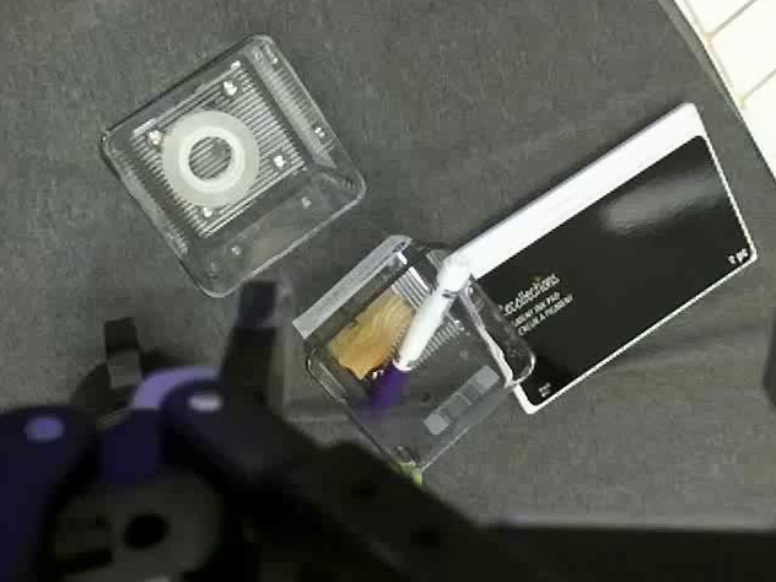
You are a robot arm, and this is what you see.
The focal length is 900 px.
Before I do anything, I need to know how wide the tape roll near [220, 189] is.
Approximately 0.056 m

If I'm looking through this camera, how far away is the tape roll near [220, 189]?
Approximately 0.535 m

